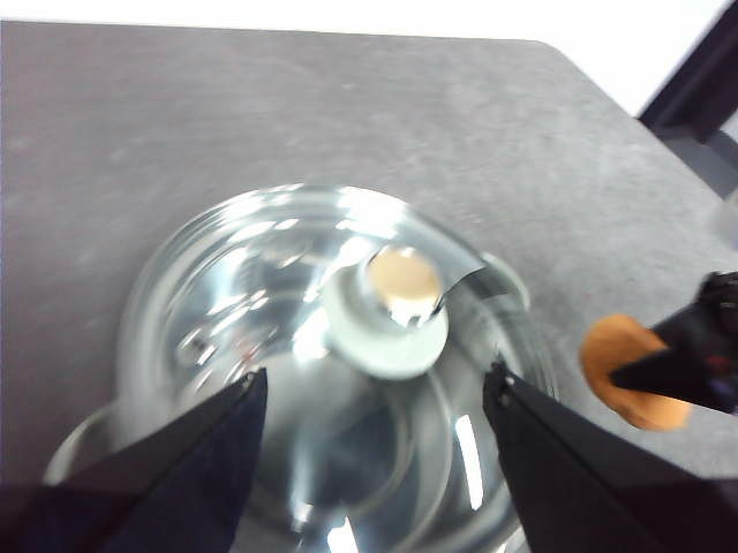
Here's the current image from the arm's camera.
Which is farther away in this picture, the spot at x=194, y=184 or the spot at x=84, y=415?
the spot at x=194, y=184
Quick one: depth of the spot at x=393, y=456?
36.8 centimeters
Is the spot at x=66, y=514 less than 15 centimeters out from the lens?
yes
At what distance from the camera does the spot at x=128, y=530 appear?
7.3 centimeters
